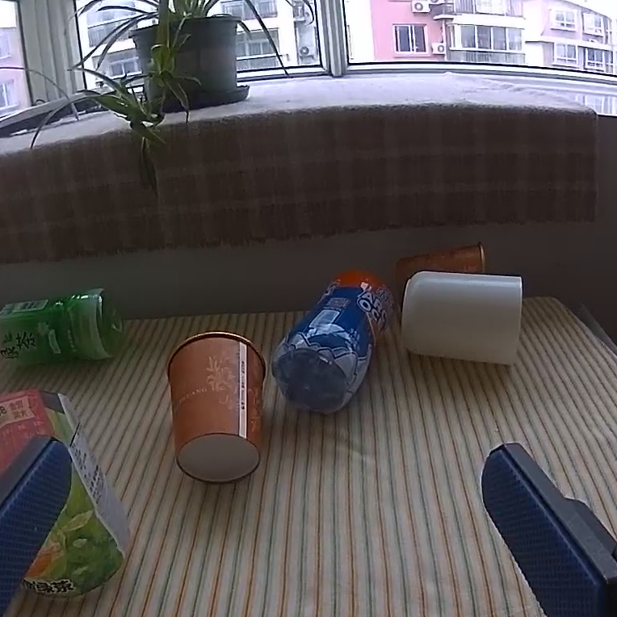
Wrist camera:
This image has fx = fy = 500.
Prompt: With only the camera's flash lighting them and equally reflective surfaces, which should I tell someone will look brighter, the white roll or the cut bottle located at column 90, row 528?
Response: The cut bottle.

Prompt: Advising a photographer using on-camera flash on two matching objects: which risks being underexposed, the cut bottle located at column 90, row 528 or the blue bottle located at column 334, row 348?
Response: The blue bottle.

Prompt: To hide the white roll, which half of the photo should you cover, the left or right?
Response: Right.

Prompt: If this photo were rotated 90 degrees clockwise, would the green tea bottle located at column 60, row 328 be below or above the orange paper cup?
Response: Above.

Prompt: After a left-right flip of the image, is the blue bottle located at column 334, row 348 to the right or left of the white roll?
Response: Right.

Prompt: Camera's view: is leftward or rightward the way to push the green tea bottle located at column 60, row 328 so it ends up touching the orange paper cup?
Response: Rightward.

